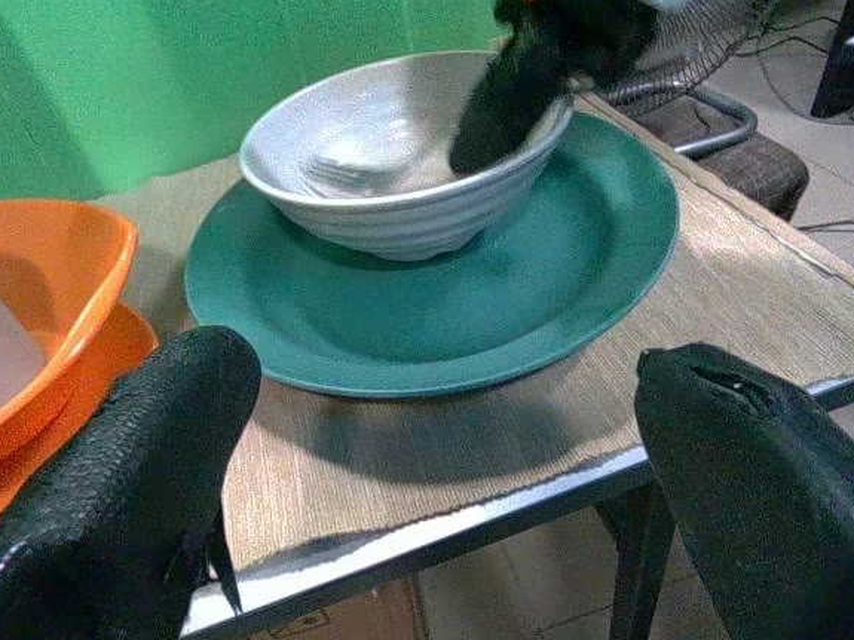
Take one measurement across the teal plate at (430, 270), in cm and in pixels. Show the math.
True span ≈ 19.7 cm
Endpoints: (196, 316), (678, 222)
Span in pixels = √((678 - 196)² + (316 - 222)²) = 491 px
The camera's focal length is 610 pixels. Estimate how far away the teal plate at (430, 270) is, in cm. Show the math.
Distance from the camera = focal length × true span / span in pixels = 610 × 19.7 / 491 = 24.5 cm
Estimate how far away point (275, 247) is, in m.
0.301
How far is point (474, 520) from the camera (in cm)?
19.7
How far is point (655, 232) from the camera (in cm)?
24.2
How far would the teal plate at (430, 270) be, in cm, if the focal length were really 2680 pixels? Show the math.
Distance from the camera = focal length × true span / span in pixels = 2680 × 19.7 / 491 = 107.5 cm
